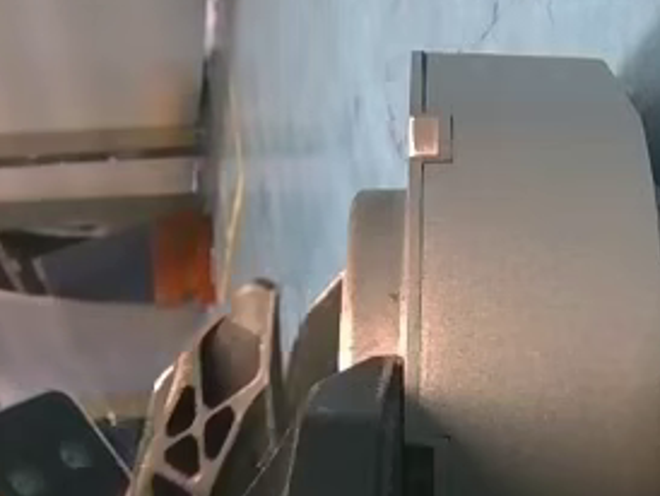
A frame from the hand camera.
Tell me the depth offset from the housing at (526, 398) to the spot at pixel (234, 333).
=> Estimated 8.4 centimeters.
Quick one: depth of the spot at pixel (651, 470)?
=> 8.7 centimeters.
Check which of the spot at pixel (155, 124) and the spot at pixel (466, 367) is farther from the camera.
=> It's the spot at pixel (155, 124).
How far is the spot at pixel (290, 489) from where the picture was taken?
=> 7.4 centimeters or so.
